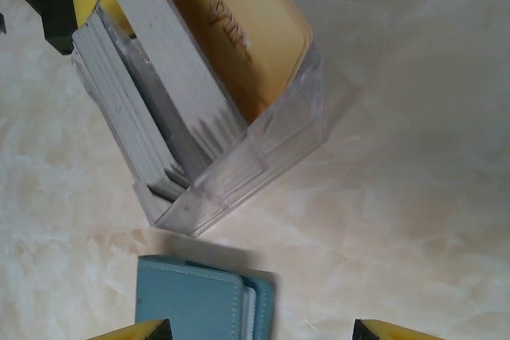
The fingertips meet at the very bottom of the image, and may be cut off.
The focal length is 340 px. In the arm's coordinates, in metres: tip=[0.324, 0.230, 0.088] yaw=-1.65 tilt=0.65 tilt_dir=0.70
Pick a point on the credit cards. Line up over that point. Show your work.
Credit cards: pixel (132, 110)
Going straight down, the gripper lands at: (338, 280)
Offset right in the picture ~ -0.070 m
Offset up in the picture ~ 0.076 m
Picture right, in the arm's axes = (cos(yaw), sin(yaw)) = (cos(-1.65), sin(-1.65)) = (-0.079, -0.997)
Picture up, in the arm's axes = (-sin(yaw), cos(yaw)) = (0.997, -0.079)
Move = offset right * picture right + offset up * picture up = -0.070 * (-0.079, -0.997) + 0.076 * (0.997, -0.079) = (0.081, 0.064) m
Goal = tip + move = (0.324, 0.230) + (0.081, 0.064) = (0.405, 0.294) m
Length of the move = sqrt(0.081**2 + 0.064**2) = 0.103 m
Lined up to begin with (within 0.02 m)? 0.103 >= 0.02, so no
